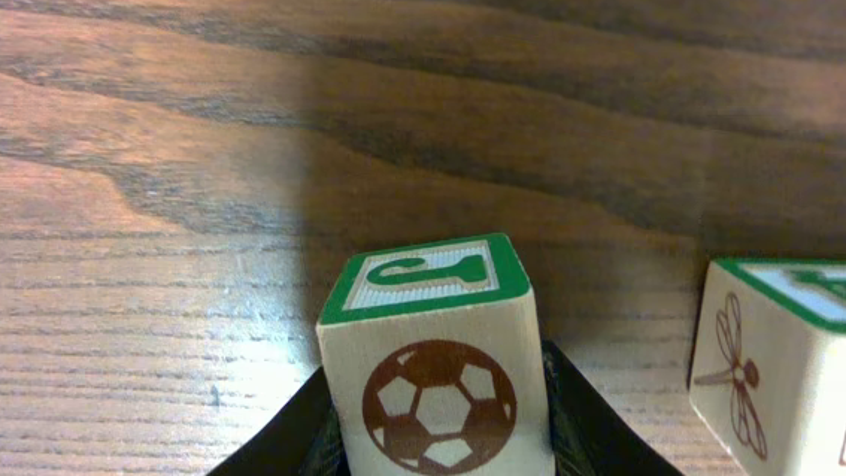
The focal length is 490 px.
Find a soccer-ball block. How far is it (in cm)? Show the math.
Pixel: (428, 333)
Edges: (329, 381), (540, 351)
Apparent size = √((540 − 329)² + (381 − 351)²) = 213 px
Actual size ≈ 3.0 cm
Distance = focal length × actual size ÷ apparent size = 490 × 3.0 ÷ 213 = 6.9 cm
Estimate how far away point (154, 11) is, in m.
0.084
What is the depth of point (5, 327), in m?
0.098
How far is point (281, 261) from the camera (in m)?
0.094
